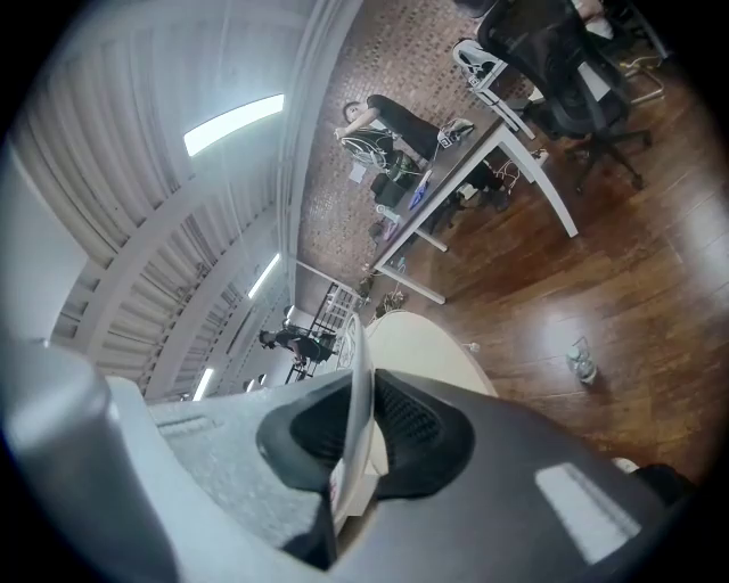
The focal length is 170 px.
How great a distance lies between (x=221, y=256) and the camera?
233.3cm

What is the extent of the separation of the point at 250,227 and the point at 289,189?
1021 millimetres

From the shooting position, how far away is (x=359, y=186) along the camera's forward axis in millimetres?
2618

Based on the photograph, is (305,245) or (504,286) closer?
(504,286)

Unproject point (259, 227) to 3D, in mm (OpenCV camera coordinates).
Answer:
(-2041, -1106, 2815)

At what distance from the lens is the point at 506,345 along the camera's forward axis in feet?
2.41

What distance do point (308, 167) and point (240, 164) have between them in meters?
1.14

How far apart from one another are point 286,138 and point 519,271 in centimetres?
299.2

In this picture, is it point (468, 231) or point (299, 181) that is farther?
point (299, 181)

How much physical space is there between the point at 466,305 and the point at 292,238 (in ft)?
13.87

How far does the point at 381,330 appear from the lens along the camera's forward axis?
523mm

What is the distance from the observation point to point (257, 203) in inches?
104.31

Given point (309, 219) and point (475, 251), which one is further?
point (309, 219)

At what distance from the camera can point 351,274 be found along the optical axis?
184.37 inches

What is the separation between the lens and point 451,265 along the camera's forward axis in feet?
5.02

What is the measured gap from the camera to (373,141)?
1.09 metres

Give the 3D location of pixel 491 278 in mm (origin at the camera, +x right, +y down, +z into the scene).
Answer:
(832, -54, 1028)

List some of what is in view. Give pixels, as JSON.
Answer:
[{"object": "plate", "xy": [361, 342]}]
